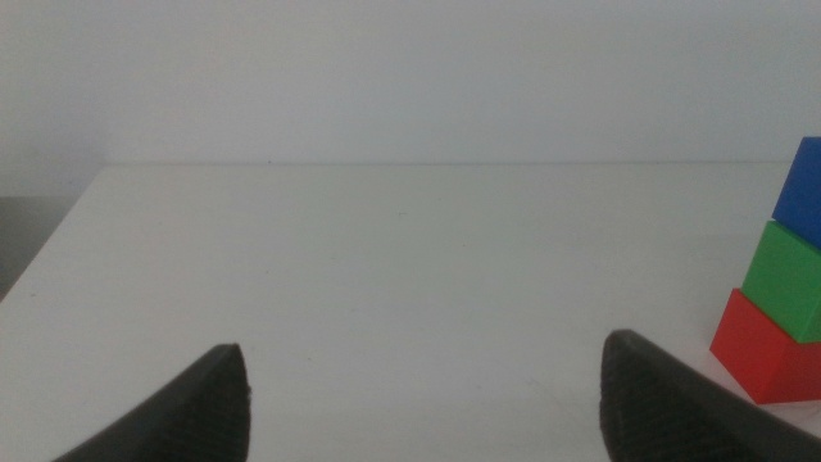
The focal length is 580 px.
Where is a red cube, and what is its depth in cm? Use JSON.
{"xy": [774, 365], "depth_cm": 31.2}
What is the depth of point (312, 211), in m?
0.528
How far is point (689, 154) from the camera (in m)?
0.671
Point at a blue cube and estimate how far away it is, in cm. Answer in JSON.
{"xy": [797, 213], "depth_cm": 30.2}
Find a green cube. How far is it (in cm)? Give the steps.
Location: (783, 281)
Opposite edges: (781, 225), (781, 326)
Size in the image = 326 - 225 = 101 px
Actual size ≈ 5.4 cm
Depth = focal length * actual size / size in the image = 580 * 5.4 / 101 = 31.0 cm
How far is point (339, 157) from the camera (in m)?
0.619
